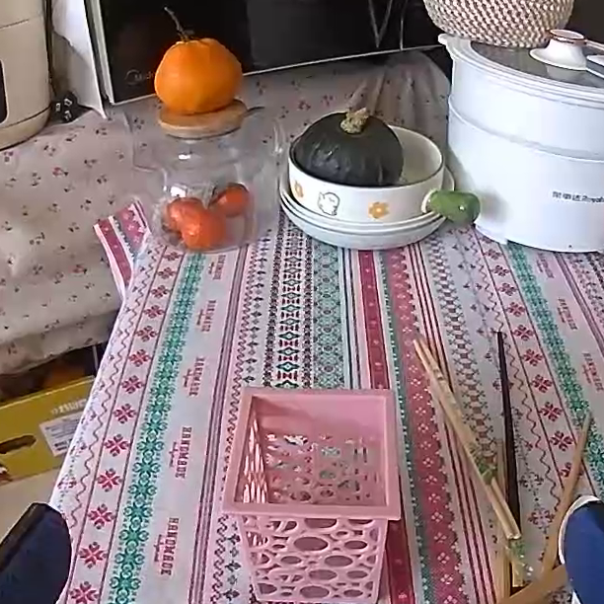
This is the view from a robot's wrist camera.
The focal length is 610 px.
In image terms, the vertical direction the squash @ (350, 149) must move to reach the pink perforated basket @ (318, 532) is down.
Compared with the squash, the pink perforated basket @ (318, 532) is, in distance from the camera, closer.
